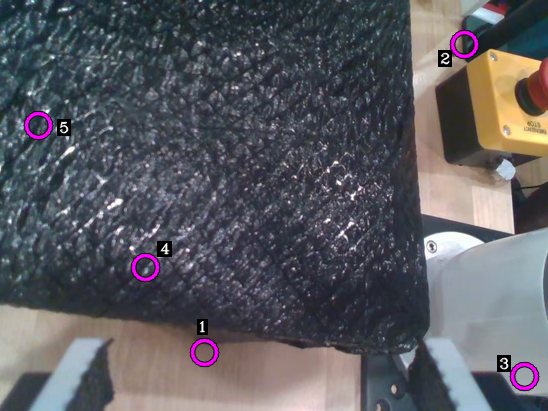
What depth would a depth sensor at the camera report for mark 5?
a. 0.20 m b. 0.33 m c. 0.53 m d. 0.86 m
a
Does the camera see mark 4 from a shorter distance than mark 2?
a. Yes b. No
a
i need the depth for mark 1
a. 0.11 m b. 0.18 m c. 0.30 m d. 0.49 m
c
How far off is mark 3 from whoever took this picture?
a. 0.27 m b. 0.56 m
a
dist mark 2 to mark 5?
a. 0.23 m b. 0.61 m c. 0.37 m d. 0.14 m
c
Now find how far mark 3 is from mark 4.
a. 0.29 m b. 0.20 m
b
